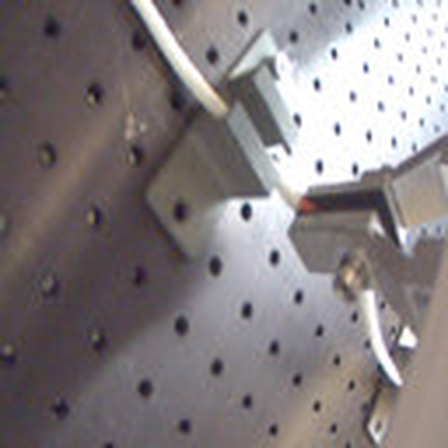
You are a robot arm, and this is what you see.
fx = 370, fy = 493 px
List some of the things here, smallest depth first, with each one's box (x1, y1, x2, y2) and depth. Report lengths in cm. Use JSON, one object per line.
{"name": "white cable", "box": [130, 0, 228, 119], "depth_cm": 13.6}
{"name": "gray metal bracket", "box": [147, 105, 276, 259], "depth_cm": 14.5}

